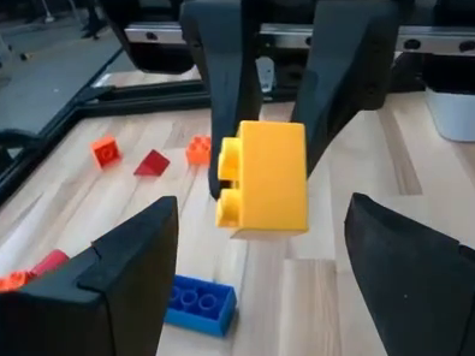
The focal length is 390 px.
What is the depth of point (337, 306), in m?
0.30
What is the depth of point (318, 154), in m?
0.14
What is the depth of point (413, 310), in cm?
7.4
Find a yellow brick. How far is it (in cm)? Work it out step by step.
Location: (265, 176)
Endpoints: (261, 230), (264, 121)
Span in the image = √((264 - 261)² + (230 - 121)²) = 109 px
Actual span ≈ 3.1 cm
Distance = focal length · actual span / span in the image = 390 · 3.1 / 109 = 11.1 cm
